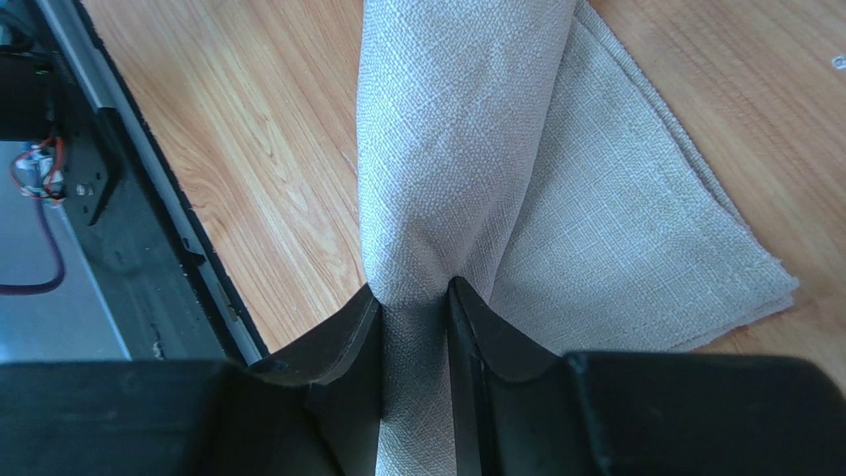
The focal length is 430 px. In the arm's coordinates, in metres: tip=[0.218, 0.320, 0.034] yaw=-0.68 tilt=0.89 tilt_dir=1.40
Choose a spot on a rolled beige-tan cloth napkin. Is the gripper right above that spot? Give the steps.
Rolled beige-tan cloth napkin: at (466, 149)
Where the gripper would land: (443, 274)
Error right in the image ≈ 0.028 m
Error up in the image ≈ 0.045 m
Image right, in the arm's axes = (cos(yaw), sin(yaw)) = (cos(-0.68), sin(-0.68)) = (0.778, -0.629)
Image up, in the arm's axes = (-sin(yaw), cos(yaw)) = (0.629, 0.778)
Move = error right · image right + error up · image up = 0.028 · (0.778, -0.629) + 0.045 · (0.629, 0.778) = (0.050, 0.017) m
Target = tip + move = (0.218, 0.320) + (0.050, 0.017) = (0.268, 0.337) m
Distance to move = √(0.050² + 0.017²) = 0.053 m
Lined up (within 0.02 m)? 0.053 ≥ 0.02, so no
